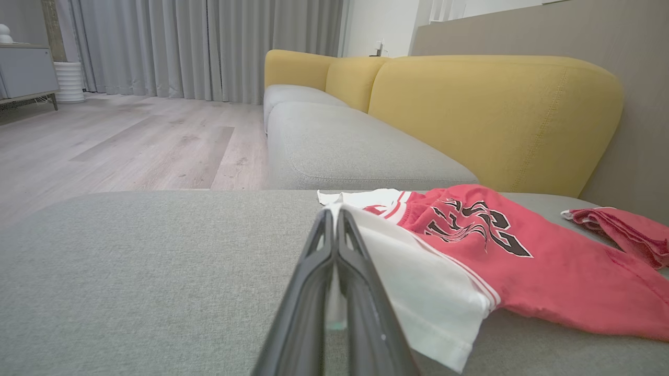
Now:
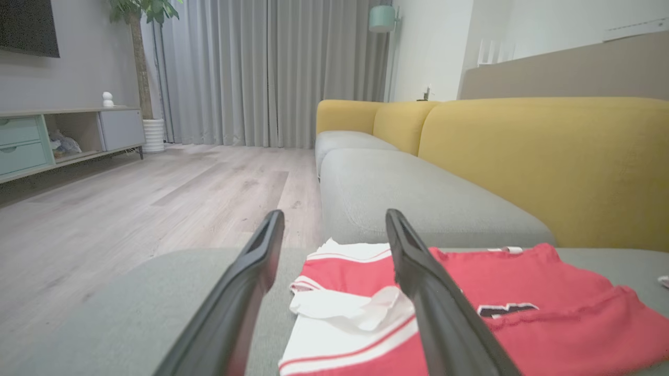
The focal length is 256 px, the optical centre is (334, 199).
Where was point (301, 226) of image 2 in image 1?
[247, 183]
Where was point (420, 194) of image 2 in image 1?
[364, 143]
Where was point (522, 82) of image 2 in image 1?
[468, 41]
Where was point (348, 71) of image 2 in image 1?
[300, 19]
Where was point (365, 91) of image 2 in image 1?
[318, 44]
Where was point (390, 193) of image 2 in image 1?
[335, 143]
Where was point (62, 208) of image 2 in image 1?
out of view
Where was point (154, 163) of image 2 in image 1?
[72, 114]
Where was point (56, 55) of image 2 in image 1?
out of view
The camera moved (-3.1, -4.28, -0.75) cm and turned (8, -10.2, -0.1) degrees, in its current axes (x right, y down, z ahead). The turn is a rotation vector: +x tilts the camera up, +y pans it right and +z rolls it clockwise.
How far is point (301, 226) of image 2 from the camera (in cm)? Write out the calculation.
Same point in image 1: (247, 183)
Lens distortion: small
Without the rotation = (247, 183) rotated by (-8, 10.2, 0.1) degrees = (295, 219)
Shift in y = 219 − 226 = -7 px, too small to triangulate
Depth ≈ 132.3 cm
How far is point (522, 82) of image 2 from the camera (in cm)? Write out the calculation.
Same point in image 1: (468, 41)
Lens distortion: small
Without the rotation = (468, 41) rotated by (-8, 10.2, 0.1) degrees = (519, 72)
Shift in y = 72 − 82 = -10 px
Pixels from centre = 72 − 199 = -127 px
Depth = (focal length × move down − pixels from centre × move ahead) ÷ shift = (256 × (-4.28) − (-127) × (-0.75)) ÷ (-10) = (-1095.68 − 95.25) ÷ (-10) = -1190.93 ÷ (-10) = 119.1 cm
